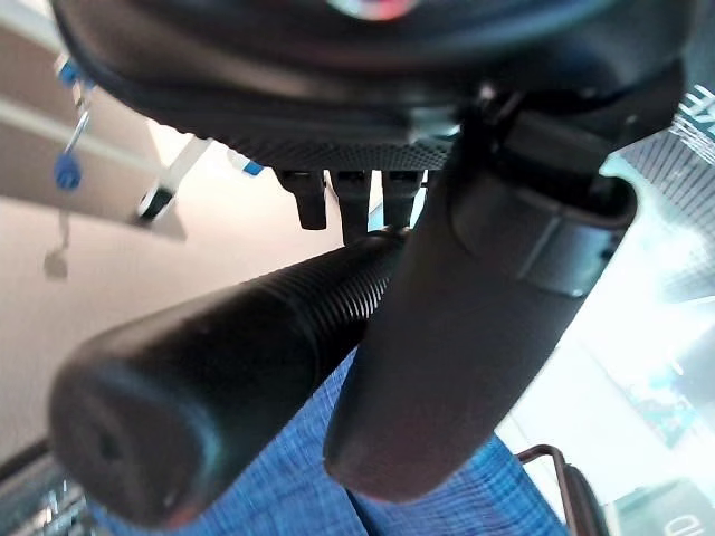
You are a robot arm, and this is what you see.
What is the true 3D distance from the surface at (212, 76) to the surface at (439, 259)? Reply in plain English.
Answer:
roughly 47 mm
What is the depth value of the surface at (497, 404)? Reply in plain English.
Answer:
73 mm or so.
Distance of the surface at (439, 259) from the lens? Reply in plain English.
Answer:
The camera is 62 mm from the surface at (439, 259).
From where this photo was taken, how far away is the surface at (647, 101)? Reply in plain English.
Answer:
The depth is 54 mm.
Estimate the distance between the camera and the surface at (117, 46). Reply in plain English.
Answer:
The depth is 47 mm.
The surface at (575, 112) is less than 100 mm from camera, true? (Y/N)
Answer:
Y.
